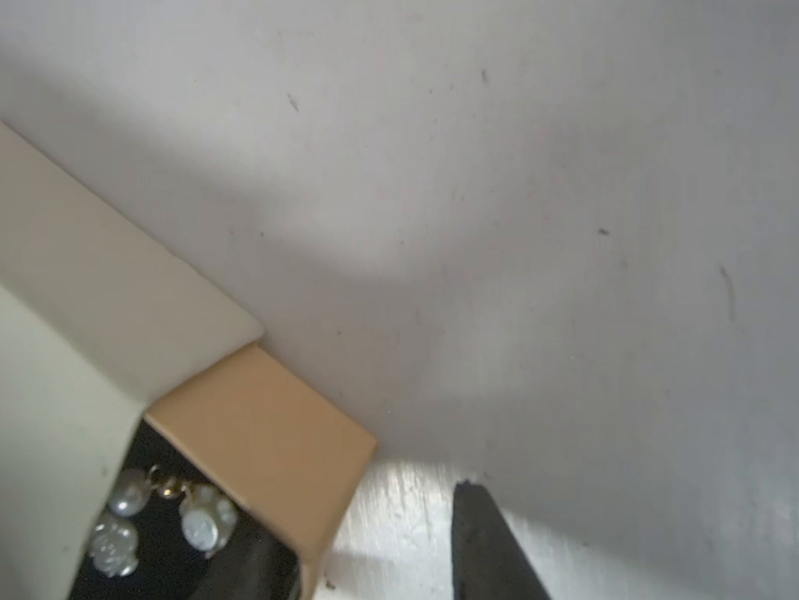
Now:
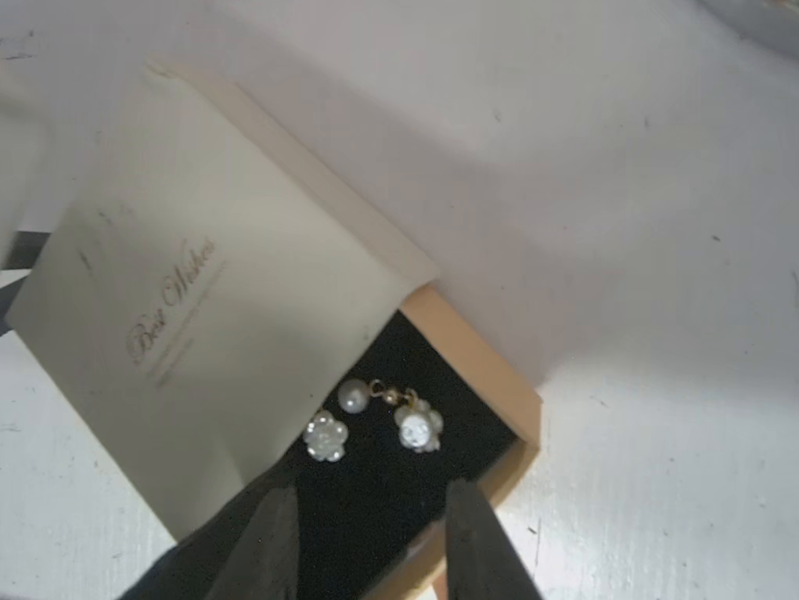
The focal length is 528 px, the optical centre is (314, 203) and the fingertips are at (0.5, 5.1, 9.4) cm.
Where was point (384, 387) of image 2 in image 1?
[162, 476]
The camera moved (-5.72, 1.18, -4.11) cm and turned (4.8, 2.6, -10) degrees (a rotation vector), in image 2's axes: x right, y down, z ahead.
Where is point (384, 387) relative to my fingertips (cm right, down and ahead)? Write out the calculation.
Same point in image 1: (162, 476)
Lens distortion: small
Without the rotation = (162, 476) rotated by (-4.8, -2.6, 10) degrees = (76, 504)
Disparity in x = 76 - 384 = -308 px
Pixels from centre = 76 - 314 = -238 px
Depth = (focal length * move right - pixels from centre * move ahead) / disparity = (528 * (-5.72) - (-238) * (-4.11)) / (-308) = (-3020.16 - 978.18) / (-308) = -3998.34 / (-308) = 13.0 cm
Right of the camera: about 1.7 cm
Down from the camera: about 4.2 cm
Offset = (right, down, depth) - fingertips = (1.7, 4.2, 13.0) - (0.5, 5.1, 9.4) = (1.2, -0.9, 3.6) cm
Would closing now pinch that exact spot? no
